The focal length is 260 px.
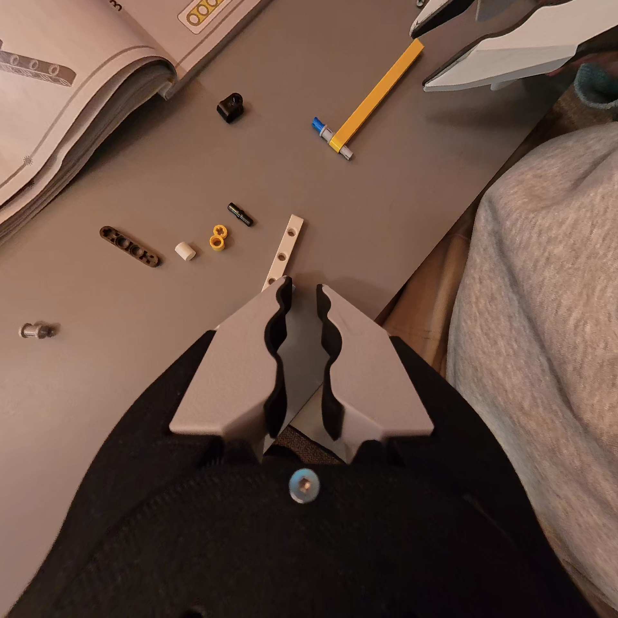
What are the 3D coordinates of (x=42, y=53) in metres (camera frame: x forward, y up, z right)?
(0.113, 0.112, -0.117)

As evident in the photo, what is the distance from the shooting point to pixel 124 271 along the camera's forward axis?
139 mm

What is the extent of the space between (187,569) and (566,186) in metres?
0.258

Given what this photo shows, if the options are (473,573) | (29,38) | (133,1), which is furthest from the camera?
(133,1)

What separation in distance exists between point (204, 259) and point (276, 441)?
118mm

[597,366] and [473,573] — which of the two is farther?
[597,366]

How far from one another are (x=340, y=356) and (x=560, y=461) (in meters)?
0.166

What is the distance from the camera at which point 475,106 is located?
0.196m

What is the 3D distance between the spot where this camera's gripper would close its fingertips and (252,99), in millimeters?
119

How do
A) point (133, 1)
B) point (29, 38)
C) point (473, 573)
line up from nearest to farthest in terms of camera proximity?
point (473, 573) → point (29, 38) → point (133, 1)

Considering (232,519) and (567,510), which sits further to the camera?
(567,510)

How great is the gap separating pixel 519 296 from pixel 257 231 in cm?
16.8

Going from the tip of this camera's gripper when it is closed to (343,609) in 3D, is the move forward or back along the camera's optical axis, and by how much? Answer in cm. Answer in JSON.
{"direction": "back", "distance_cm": 11.6}

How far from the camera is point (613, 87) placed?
0.679 ft

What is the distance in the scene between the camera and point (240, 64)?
0.518ft

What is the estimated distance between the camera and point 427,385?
76mm

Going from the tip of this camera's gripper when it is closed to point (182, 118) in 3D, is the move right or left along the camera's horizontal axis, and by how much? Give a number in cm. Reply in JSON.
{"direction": "left", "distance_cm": 7.3}

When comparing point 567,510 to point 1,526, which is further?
point 567,510

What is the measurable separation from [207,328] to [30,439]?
3.82 inches

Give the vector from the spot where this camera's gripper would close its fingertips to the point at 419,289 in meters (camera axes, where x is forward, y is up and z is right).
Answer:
(0.060, 0.002, 0.091)

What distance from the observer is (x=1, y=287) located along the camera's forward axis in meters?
0.127

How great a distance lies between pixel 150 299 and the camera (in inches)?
5.58

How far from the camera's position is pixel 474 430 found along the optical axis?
0.064 metres

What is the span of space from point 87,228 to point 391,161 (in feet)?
0.619

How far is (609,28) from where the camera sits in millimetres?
116

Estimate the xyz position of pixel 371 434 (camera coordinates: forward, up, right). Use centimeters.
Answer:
(6.5, -3.2, 1.6)

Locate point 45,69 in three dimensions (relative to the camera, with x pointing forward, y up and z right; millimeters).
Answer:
(115, 106, -117)
